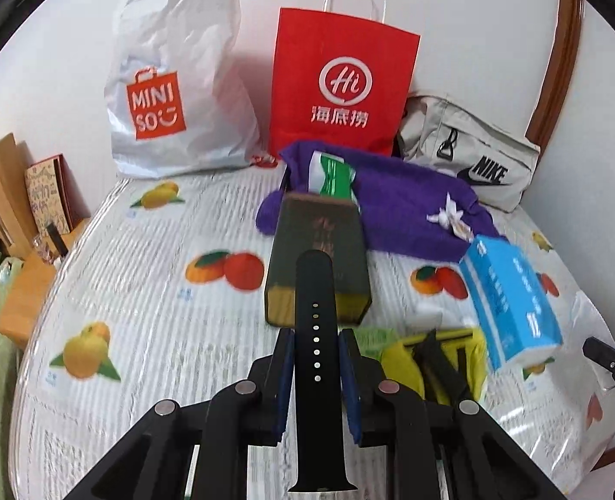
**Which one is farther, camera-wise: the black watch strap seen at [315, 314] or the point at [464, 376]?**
the point at [464, 376]

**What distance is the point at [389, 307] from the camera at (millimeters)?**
255 millimeters

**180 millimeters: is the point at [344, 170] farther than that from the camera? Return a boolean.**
true

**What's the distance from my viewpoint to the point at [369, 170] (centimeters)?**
44.3 centimeters

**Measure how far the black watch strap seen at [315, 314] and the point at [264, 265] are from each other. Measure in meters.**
0.156 meters

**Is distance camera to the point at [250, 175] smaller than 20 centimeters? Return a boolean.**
false

